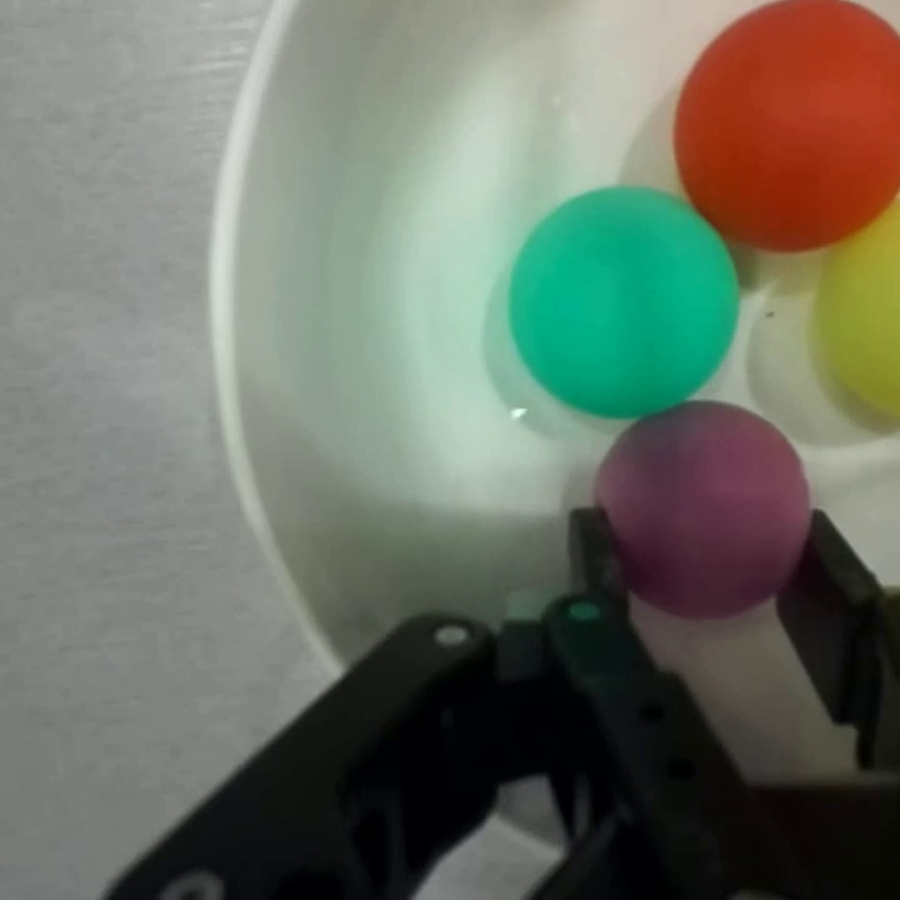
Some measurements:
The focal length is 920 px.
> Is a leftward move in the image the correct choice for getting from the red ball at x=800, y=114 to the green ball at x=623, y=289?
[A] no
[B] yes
B
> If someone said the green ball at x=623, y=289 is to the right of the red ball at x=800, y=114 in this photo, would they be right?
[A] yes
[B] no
B
